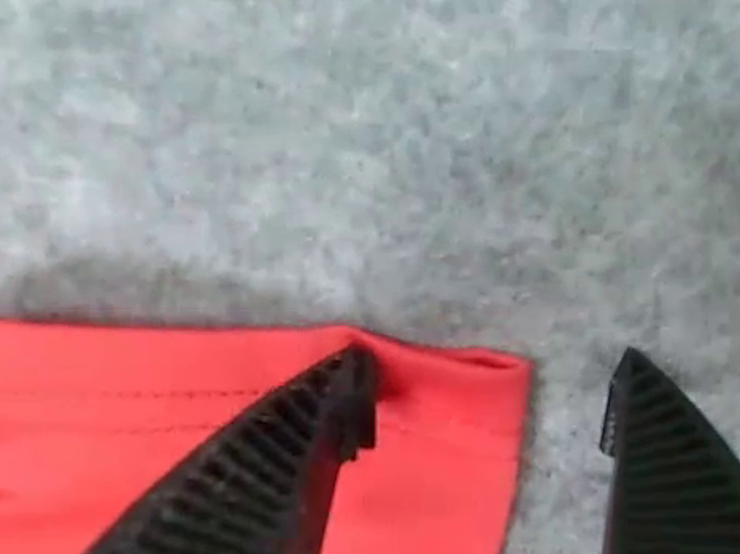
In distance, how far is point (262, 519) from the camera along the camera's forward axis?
0.091m

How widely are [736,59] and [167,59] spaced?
77mm

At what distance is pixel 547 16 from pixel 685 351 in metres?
0.058

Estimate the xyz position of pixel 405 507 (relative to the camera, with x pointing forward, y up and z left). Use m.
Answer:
(0.131, -0.042, -0.007)

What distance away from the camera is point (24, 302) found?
0.401 feet

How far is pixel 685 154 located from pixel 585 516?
6.9 cm

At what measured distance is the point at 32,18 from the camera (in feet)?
0.334

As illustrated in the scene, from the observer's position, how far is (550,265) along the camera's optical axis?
110 millimetres

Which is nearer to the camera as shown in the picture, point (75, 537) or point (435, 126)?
point (435, 126)

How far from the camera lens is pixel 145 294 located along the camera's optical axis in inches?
4.70

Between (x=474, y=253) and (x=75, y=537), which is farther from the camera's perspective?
(x=75, y=537)

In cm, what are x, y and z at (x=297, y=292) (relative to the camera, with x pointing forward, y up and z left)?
(11.6, -0.3, 1.2)

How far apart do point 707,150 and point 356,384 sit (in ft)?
0.207

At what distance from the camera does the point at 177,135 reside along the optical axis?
107 mm

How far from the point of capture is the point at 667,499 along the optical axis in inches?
3.53

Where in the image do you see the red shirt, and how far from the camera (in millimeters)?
(156, 429), 128 millimeters

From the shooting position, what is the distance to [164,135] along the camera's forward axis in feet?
0.351
